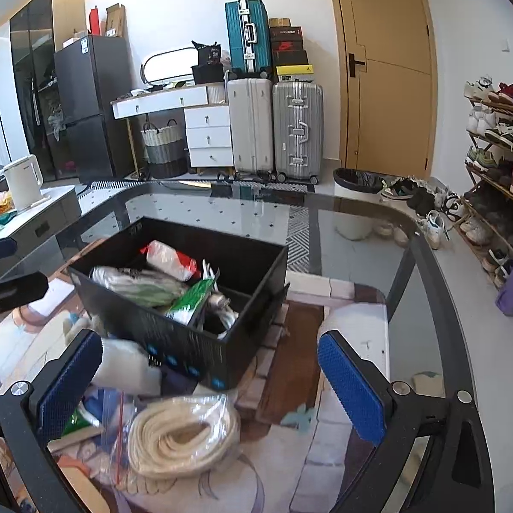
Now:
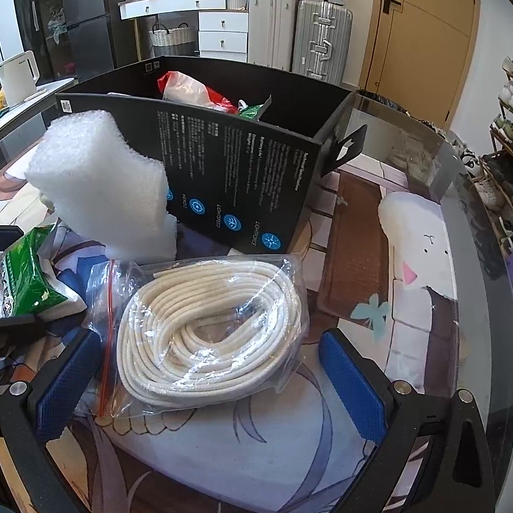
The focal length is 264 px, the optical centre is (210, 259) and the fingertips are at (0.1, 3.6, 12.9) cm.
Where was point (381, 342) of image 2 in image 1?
[304, 438]
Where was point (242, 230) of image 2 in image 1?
[201, 375]
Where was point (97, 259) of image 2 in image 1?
[112, 389]
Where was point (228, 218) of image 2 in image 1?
[191, 368]
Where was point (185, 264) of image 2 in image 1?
[165, 400]
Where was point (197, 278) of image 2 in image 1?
[172, 409]
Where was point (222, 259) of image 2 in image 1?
[188, 397]
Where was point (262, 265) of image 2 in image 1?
[209, 400]
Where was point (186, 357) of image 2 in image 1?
[167, 451]
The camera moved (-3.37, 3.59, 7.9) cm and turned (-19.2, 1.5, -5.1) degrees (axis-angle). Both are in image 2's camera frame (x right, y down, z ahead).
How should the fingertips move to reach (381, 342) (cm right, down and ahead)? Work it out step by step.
Same point in image 1: (304, 438)
Lens distortion: too large to triangulate
Depth ≈ 11.2 cm
Right of the camera ≈ 8.9 cm
Down from the camera ≈ 4.4 cm
From the fingertips = (right, down, depth) − fingertips = (8.9, 4.4, 11.2) − (0.1, 3.6, 12.9) = (8.8, 0.8, -1.7) cm
If I closed now, would that point be between the fingertips? no
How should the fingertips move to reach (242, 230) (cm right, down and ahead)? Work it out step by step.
Same point in image 1: (201, 375)
Lens distortion: small
With the camera's turn undone = (201, 375) rotated by (19.2, -1.5, 5.1) degrees = (189, 279)
Shift in x = 189 − 242 = -53 px
Pixels from centre = 189 − 210 = -21 px
Depth = (focal length × move right − pixels from centre × move ahead) / shift = (264 × (-3.37) − (-21) × 7.9) / (-53) = (-889.68 − (-165.9)) / (-53) = -723.78 / (-53) = 13.7 cm
Right of the camera = (x − centre x) × depth / focal length = (242 − 210) × 13.7 / 264 = 1.7 cm
Down from the camera = (y − centre y) × depth / focal length = (230 − 259) × 13.7 / 264 = -1.5 cm
From the fingertips = (right, down, depth) − fingertips = (1.7, -1.5, 13.7) − (0.1, 3.6, 12.9) = (1.6, -5.1, 0.8) cm
If I closed now, would that point be between the fingertips? no
